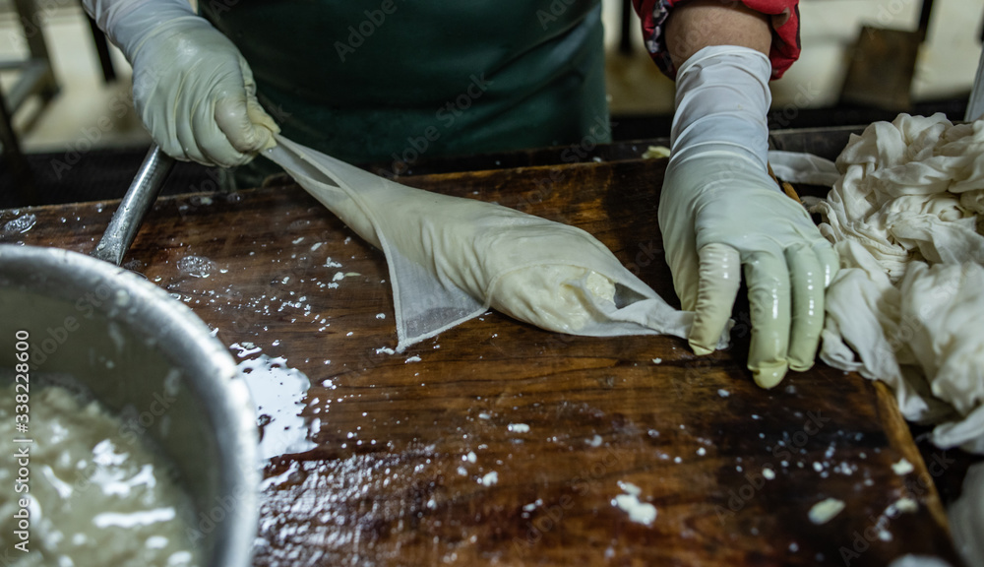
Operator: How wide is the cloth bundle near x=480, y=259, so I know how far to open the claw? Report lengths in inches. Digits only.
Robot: 4.4
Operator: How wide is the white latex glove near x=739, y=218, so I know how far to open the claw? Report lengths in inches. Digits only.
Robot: 3.3
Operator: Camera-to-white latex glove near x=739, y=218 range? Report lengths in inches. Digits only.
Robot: 19.0
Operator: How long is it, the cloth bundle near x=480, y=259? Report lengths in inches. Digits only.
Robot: 12.6
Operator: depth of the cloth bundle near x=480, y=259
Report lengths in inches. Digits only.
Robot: 20.4
